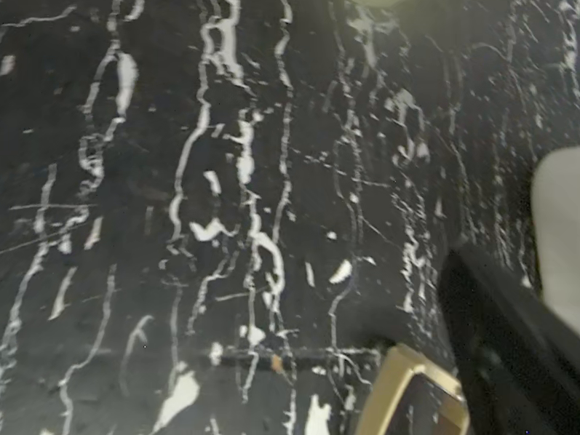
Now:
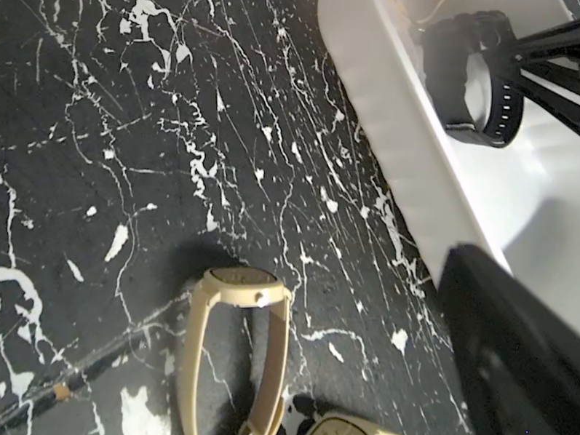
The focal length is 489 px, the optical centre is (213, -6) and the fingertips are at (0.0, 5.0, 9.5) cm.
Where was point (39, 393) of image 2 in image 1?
[263, 353]
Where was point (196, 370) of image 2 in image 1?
[384, 424]
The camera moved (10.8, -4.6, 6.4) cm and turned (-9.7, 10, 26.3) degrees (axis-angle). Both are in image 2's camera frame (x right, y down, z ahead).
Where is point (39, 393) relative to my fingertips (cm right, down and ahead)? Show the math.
Same point in image 1: (263, 353)
Lens distortion: small
Without the rotation = (263, 353) rotated by (9.7, -10, -26.3) degrees = (298, 201)
Disparity in x = 298 - 39 = 259 px
Pixels from centre = 298 - 213 = 85 px
Depth = (focal length * move right - pixels from centre * move ahead) / disparity = (489 * 10.8 - 85 * 6.4) / 259 = (5281.2 - 544) / 259 = 4737.2 / 259 = 18.3 cm
Right of the camera ≈ -6.5 cm
Down from the camera ≈ 14.0 cm
Offset = (right, down, depth) - fingertips = (-6.5, 14.0, 18.3) - (0.0, 5.0, 9.5) = (-6.5, 9.0, 8.8) cm
Would the fingertips close on that exact spot? no
